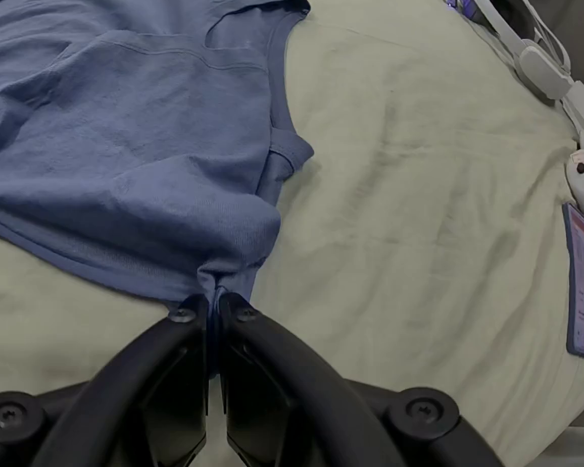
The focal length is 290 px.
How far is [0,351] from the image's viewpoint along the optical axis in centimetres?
8.3

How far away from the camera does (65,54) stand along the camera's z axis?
0.435 feet

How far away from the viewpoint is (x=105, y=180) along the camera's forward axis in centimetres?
11.1

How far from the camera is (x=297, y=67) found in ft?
0.64

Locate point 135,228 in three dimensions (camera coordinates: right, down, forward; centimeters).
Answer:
(-6.6, 0.0, 11.0)

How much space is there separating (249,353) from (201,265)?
52 millimetres

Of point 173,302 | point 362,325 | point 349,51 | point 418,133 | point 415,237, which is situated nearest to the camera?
point 173,302

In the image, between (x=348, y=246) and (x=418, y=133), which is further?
(x=418, y=133)

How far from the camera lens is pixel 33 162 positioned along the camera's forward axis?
0.356 ft

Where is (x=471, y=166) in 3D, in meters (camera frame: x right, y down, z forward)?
(0.148, -0.044, 0.205)

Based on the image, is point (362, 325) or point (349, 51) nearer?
point (362, 325)

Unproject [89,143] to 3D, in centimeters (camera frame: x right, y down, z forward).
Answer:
(-10.8, -4.6, 12.2)

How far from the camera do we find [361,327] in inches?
5.48

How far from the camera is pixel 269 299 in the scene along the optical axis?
0.13 meters

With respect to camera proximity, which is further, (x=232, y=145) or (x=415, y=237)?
(x=415, y=237)

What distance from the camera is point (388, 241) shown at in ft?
0.52

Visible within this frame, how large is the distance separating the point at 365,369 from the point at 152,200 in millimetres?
126

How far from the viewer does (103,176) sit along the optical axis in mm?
116

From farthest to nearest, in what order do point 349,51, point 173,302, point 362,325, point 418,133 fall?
point 349,51, point 418,133, point 362,325, point 173,302

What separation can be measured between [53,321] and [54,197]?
0.198 feet

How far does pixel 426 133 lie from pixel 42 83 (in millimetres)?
279

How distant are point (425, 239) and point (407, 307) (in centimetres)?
4.3

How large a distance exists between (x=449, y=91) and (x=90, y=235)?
31.6 cm
